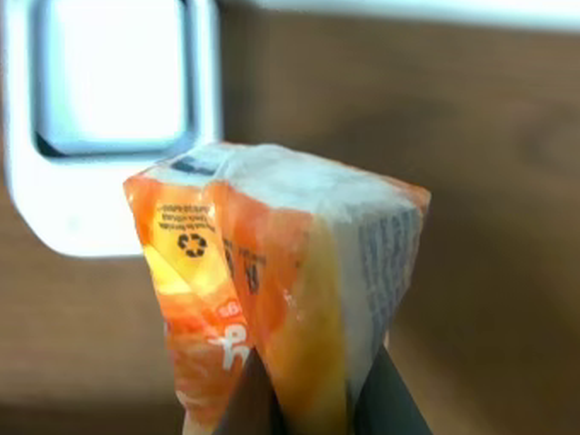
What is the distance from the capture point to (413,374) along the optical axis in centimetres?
27.7

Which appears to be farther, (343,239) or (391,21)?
(391,21)

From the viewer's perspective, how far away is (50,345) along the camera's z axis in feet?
0.90

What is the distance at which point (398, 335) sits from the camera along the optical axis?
28.3cm

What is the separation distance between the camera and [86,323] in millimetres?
277

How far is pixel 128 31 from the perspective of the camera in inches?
9.34

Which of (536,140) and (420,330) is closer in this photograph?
(420,330)

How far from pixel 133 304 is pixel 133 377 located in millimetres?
35

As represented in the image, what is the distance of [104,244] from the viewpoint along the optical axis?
0.888ft

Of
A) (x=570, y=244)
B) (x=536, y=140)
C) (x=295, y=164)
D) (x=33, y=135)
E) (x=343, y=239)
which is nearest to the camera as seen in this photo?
(x=343, y=239)

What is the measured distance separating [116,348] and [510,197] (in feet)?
0.74

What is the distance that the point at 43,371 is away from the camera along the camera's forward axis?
26.9 cm

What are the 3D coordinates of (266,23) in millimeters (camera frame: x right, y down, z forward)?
(-14, -123, 343)

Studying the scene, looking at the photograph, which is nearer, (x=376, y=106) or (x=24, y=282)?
(x=24, y=282)

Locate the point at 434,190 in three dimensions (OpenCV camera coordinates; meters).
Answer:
(0.082, -0.016, 0.310)

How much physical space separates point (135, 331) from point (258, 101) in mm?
145

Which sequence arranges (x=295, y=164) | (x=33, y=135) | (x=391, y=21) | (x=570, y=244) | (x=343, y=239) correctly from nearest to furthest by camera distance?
(x=343, y=239), (x=295, y=164), (x=33, y=135), (x=570, y=244), (x=391, y=21)

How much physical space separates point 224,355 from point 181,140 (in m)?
0.16

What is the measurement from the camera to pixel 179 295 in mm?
89

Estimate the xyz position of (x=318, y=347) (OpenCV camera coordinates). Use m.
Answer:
(0.004, 0.016, 0.069)

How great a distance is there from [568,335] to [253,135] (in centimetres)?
20.1

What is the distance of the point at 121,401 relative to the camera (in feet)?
0.87

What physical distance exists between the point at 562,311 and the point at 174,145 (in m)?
0.22
